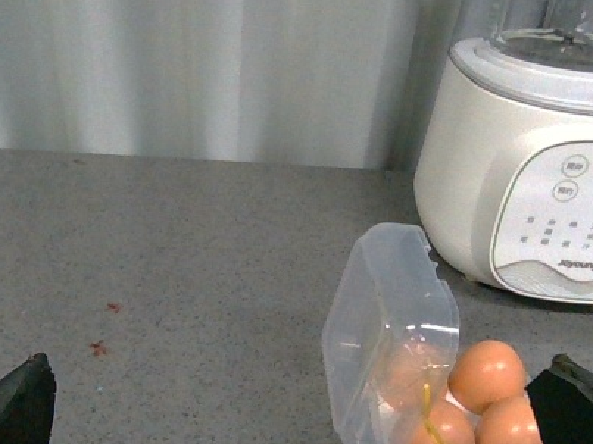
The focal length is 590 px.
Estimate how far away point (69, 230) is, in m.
0.556
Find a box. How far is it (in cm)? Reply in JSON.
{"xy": [393, 324], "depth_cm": 25.6}
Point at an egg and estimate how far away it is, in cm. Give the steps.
Location: (487, 375)
Opposite edges: (451, 392), (519, 357)
Size in pixels = √((519 − 451)² + (392 − 357)²) = 76 px
Physical size ≈ 4.5 cm
Distance from the camera = focal length × physical size / size in pixels = 590 × 4.5 / 76 = 34.9 cm
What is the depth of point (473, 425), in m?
0.320
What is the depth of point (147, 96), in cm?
66.1
